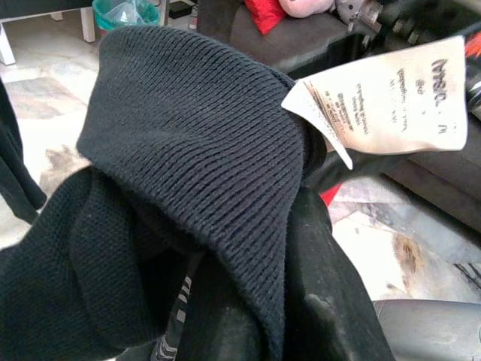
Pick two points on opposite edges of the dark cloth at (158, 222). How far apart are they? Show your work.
Physical span ≈ 8.2 cm
Opposite edges: (132, 345), (198, 35)
Apparent span = √((198 − 132)² + (345 − 35)²) = 317 px
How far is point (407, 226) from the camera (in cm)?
100.3
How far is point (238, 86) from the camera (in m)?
0.08
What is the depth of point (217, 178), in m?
0.06
